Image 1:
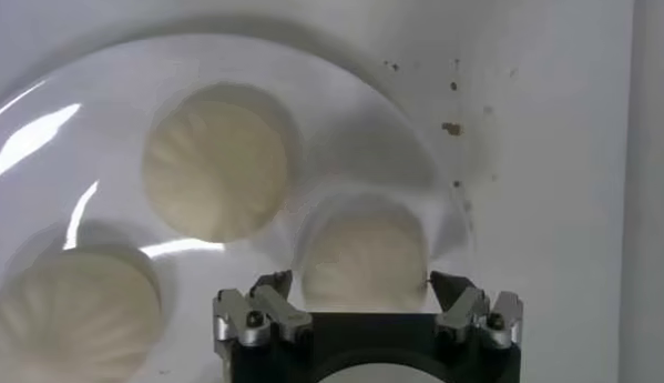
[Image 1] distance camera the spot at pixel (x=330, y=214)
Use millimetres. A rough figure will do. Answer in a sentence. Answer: From where the picture was taken, the spot at pixel (x=330, y=214) is about 234 mm away.
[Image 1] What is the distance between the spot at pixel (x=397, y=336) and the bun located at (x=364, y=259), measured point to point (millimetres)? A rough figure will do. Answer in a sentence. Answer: The vector from the spot at pixel (x=397, y=336) to the bun located at (x=364, y=259) has a length of 86 mm.
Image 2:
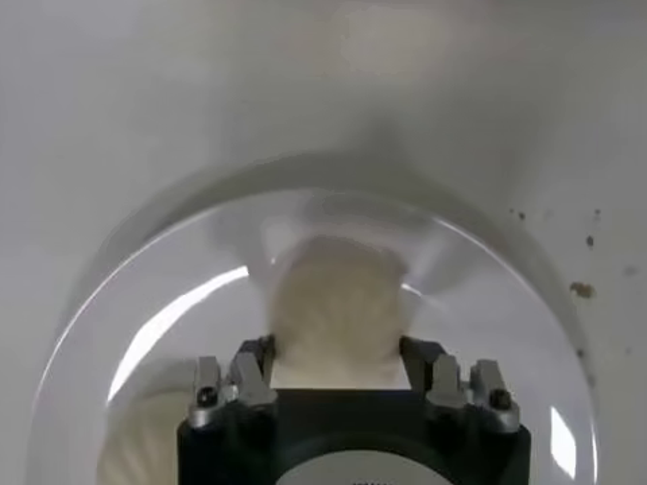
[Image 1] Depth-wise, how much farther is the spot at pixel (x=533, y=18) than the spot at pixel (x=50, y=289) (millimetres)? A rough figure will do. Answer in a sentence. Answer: How much farther the spot at pixel (x=533, y=18) is than the spot at pixel (x=50, y=289) from the camera: 80 mm.
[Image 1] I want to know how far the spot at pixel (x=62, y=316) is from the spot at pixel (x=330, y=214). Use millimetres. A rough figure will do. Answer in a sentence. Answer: The distance from the spot at pixel (x=62, y=316) to the spot at pixel (x=330, y=214) is 145 mm.
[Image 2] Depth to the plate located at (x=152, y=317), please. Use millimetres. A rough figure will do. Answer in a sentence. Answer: The depth at the plate located at (x=152, y=317) is 243 mm.
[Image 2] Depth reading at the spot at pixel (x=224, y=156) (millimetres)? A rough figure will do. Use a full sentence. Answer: The distance from the camera to the spot at pixel (x=224, y=156) comes out to 255 mm.
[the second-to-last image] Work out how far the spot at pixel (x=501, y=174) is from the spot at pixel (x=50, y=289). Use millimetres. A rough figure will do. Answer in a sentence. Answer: The direct distance between the spot at pixel (x=501, y=174) and the spot at pixel (x=50, y=289) works out to 272 mm.
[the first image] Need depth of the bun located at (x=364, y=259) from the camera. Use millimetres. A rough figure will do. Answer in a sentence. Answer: The bun located at (x=364, y=259) lies at roughly 231 mm from the camera.
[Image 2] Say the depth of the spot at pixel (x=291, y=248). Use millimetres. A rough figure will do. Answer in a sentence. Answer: The distance from the camera to the spot at pixel (x=291, y=248) is 242 mm.
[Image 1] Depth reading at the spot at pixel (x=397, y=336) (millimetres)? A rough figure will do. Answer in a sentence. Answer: The depth at the spot at pixel (x=397, y=336) is 146 mm.
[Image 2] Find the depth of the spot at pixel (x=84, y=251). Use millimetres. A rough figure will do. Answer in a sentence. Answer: By my estimate, the spot at pixel (x=84, y=251) is 256 mm from the camera.
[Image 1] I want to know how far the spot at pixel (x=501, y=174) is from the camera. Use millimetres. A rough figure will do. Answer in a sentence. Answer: The picture puts the spot at pixel (x=501, y=174) at a depth of 257 mm.
